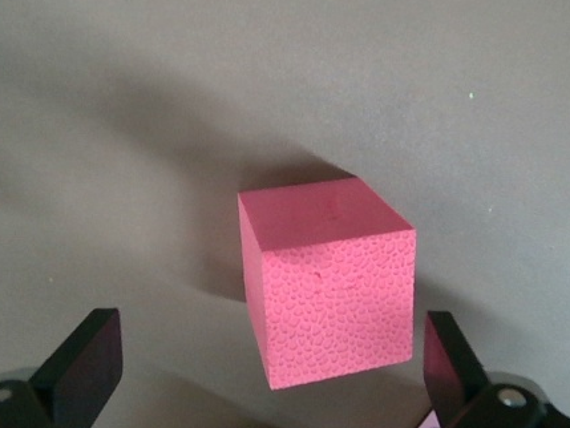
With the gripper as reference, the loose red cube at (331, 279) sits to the right.
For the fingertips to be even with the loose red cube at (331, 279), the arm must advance 0.027 meters.
